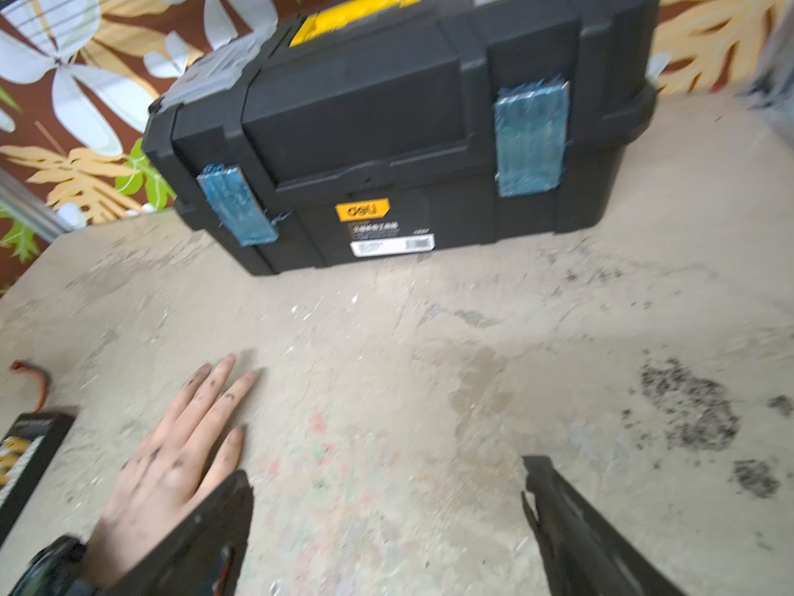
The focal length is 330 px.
Input: If I nudge the gripper to the left, will it move away from the label at [403, 245]? Yes or no?
Output: Yes.
Input: What's the sideways direction that gets the gripper clear of the black toolbox at [350, 125]?
Output: Right.
Input: Are the robot's fingers to the left of the watch at [52, 576]? Yes or no?
Output: No.
Input: To head to the watch at [52, 576], should the label at [403, 245] move down or up in the image?
Output: Down.
Input: To bring the black toolbox at [350, 125] over to the watch at [52, 576], does the robot need to move it down or up in the image?
Output: Down.
Input: If the watch at [52, 576] stays put, does the label at [403, 245] need a nudge closer to the camera or farther from the camera to meet it?
Output: Closer.
